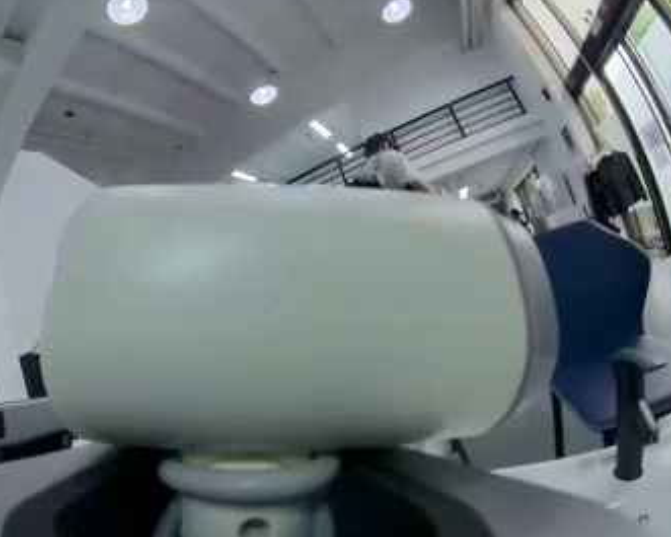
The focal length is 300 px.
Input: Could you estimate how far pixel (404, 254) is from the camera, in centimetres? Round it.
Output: 7 cm
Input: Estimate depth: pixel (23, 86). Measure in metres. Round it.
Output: 0.94 m
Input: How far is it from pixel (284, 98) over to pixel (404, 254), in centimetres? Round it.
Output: 769 cm
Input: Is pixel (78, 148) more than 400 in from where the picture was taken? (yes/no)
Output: No
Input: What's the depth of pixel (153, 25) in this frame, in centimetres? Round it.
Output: 377 cm
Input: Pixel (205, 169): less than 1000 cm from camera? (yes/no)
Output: Yes
